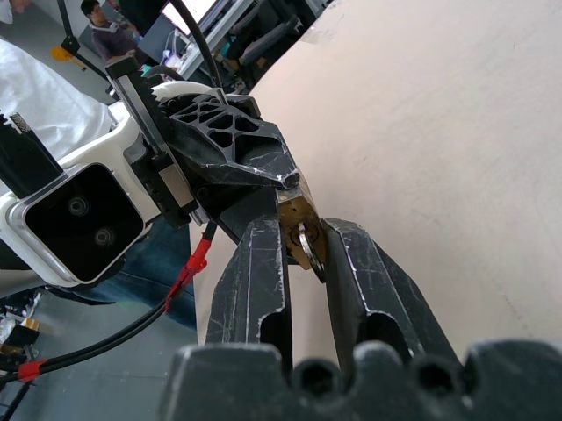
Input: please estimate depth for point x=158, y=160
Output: 0.133 m
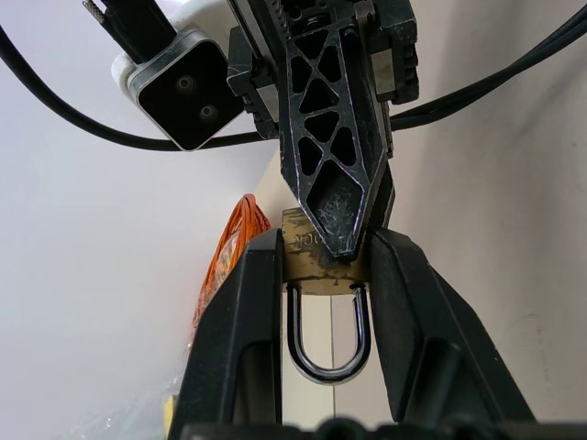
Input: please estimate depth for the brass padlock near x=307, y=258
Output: 0.089 m
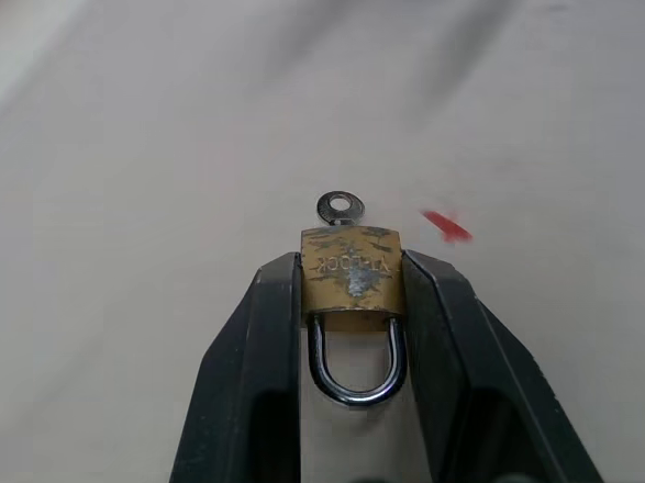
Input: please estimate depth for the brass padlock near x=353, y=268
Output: 0.093 m
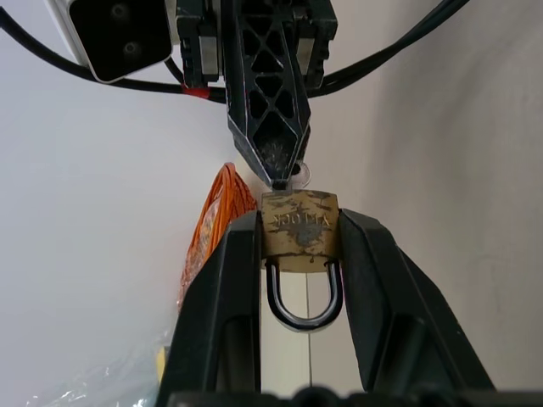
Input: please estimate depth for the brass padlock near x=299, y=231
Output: 0.094 m
